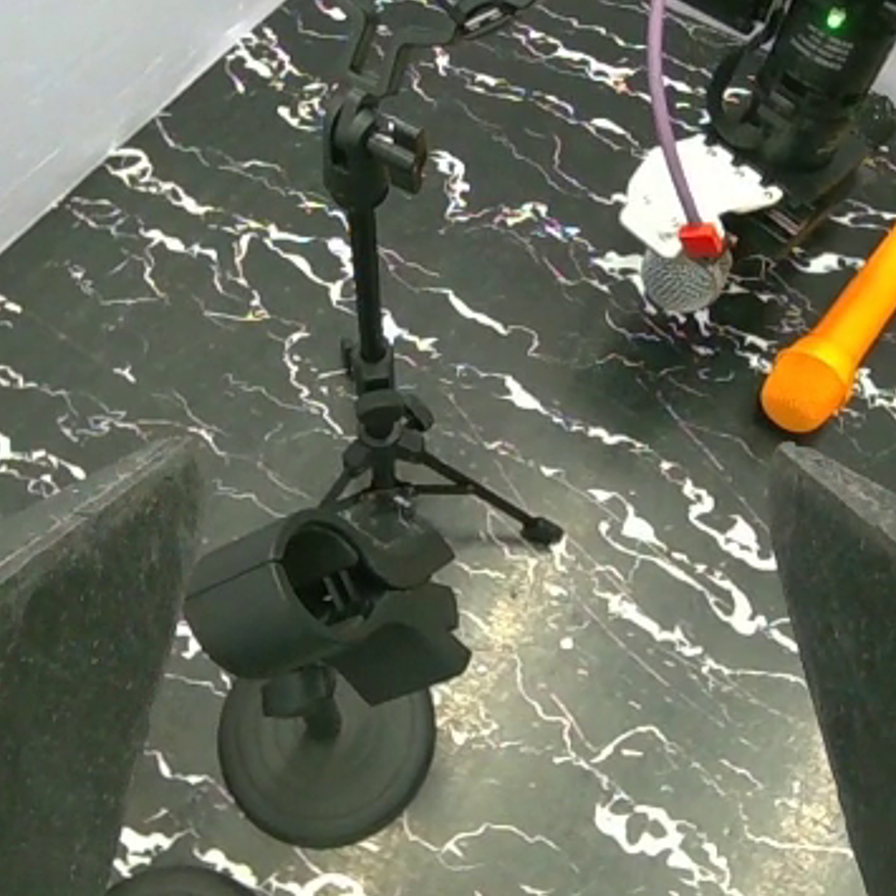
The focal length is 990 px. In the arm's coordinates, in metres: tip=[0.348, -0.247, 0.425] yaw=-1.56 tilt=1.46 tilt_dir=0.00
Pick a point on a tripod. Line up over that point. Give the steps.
Tripod: pixel (377, 155)
Going straight down, the gripper lands at: (441, 836)
Error right in the picture ≈ -0.030 m
Error up in the picture ≈ 0.160 m
Picture right, in the arm's axes = (cos(yaw), sin(yaw)) = (cos(-1.56), sin(-1.56)) = (0.011, -1.000)
Picture up, in the arm's axes = (-sin(yaw), cos(yaw)) = (1.000, 0.011)
Move = error right × picture right + error up × picture up = -0.030 × (0.011, -1.000) + 0.160 × (1.000, 0.011) = (0.160, 0.032) m
New position = tip + move = (0.348, -0.247) + (0.160, 0.032) = (0.508, -0.215) m
Length of the move = √(0.160² + 0.032²) = 0.163 m
Already lined up (within 0.02 m)? 0.163 ≥ 0.02, so no
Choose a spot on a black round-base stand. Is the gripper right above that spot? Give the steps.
Black round-base stand: pixel (321, 766)
Going straight down, the gripper lands at: (441, 836)
Error right in the picture ≈ -0.061 m
Error up in the picture ≈ 0.029 m
Picture right, in the arm's axes = (cos(yaw), sin(yaw)) = (cos(-1.56), sin(-1.56)) = (0.011, -1.000)
Picture up, in the arm's axes = (-sin(yaw), cos(yaw)) = (1.000, 0.011)
Move = error right × picture right + error up × picture up = -0.061 × (0.011, -1.000) + 0.029 × (1.000, 0.011) = (0.028, 0.061) m
New position = tip + move = (0.348, -0.247) + (0.028, 0.061) = (0.376, -0.186) m
Length of the move = √(0.028² + 0.061²) = 0.067 m
Lined up (within 0.02 m)? 0.067 ≥ 0.02, so no
